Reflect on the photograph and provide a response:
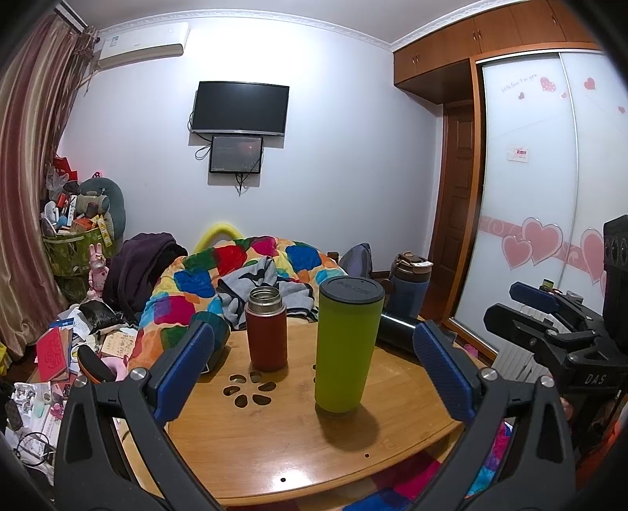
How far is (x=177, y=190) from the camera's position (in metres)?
1.640

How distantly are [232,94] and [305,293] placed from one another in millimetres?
1658

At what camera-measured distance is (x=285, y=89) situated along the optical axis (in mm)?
1607

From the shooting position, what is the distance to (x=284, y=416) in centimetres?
26.1

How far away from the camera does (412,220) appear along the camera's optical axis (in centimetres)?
246.2

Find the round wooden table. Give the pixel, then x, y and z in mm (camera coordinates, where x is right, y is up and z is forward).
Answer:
(298, 444), at (-18, -222, 218)

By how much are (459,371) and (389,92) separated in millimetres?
2605

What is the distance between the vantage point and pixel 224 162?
1651 millimetres

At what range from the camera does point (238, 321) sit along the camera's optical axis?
2.325ft

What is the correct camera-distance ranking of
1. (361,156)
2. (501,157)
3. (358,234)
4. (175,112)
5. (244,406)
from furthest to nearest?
(358,234), (361,156), (175,112), (501,157), (244,406)

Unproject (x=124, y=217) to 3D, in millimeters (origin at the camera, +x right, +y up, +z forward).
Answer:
(-1446, 285, 1401)

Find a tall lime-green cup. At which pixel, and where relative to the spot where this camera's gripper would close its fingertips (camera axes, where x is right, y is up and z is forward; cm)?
[345, 346], offset (3.1, -5.5, 9.3)

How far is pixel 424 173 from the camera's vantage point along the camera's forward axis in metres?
2.347

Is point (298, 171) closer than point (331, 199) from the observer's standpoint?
Yes

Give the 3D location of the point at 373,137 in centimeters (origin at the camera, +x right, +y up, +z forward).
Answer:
(55.1, 109.9, 203.2)

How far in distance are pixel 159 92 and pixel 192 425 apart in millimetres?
2169

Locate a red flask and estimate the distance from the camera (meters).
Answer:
[266,328], 0.319 meters

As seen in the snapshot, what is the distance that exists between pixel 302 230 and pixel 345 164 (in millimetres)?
716

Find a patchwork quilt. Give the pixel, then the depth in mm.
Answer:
(195,283), 826 mm

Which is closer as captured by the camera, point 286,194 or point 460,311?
point 460,311

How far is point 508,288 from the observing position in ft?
3.679
